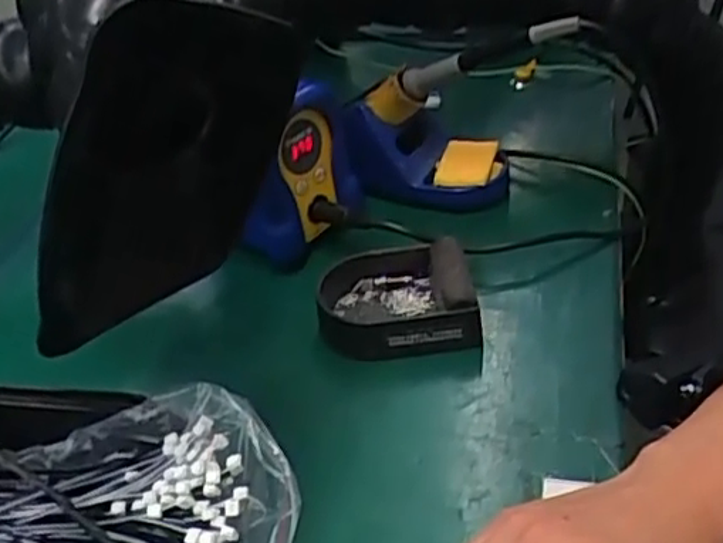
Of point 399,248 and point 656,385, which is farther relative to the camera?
point 399,248

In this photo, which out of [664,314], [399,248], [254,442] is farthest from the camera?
[664,314]

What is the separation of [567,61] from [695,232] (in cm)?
25.1

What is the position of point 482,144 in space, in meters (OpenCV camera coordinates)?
(0.101, -0.106, 0.669)

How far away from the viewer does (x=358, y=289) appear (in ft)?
1.846

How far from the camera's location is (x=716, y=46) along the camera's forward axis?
0.674 m

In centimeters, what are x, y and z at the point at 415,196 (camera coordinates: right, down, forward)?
(4.4, -6.0, 65.0)

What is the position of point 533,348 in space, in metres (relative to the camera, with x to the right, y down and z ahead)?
(0.108, 0.049, 0.506)

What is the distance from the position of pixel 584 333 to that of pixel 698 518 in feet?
0.579

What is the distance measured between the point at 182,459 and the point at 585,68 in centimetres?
58.0

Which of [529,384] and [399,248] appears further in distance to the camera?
[399,248]

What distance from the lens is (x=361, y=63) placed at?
0.902m

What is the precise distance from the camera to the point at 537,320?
528 mm

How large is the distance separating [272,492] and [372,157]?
0.320 m

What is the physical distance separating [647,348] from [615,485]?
0.560 m

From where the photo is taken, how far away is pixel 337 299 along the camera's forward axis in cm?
55.9

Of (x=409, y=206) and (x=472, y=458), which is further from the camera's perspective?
(x=409, y=206)

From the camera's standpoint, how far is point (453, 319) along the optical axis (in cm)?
50.2

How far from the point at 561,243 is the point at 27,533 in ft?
1.256

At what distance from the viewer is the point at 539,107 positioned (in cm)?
81.2

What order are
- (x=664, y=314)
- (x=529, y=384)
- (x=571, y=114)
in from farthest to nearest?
(x=664, y=314)
(x=571, y=114)
(x=529, y=384)

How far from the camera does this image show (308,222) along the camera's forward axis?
611 millimetres

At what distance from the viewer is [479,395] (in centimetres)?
47.9
